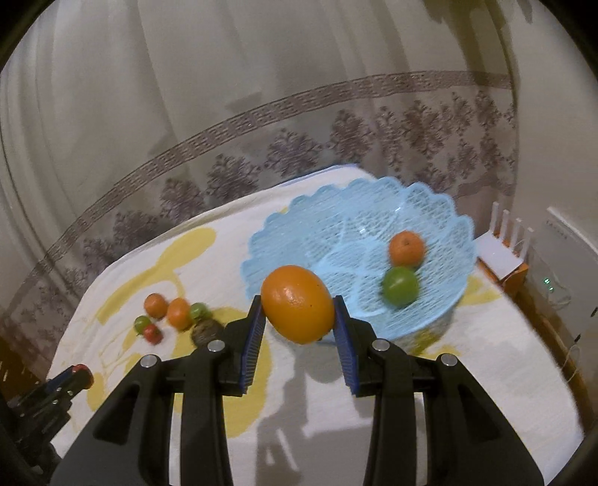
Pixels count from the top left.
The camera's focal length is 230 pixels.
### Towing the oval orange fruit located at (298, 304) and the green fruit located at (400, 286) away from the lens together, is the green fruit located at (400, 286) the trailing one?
no

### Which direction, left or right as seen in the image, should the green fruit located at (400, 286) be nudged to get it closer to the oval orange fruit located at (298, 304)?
left

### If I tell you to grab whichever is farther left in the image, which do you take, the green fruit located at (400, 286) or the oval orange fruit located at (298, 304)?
the oval orange fruit

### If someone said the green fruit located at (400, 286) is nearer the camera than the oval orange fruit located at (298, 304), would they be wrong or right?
wrong

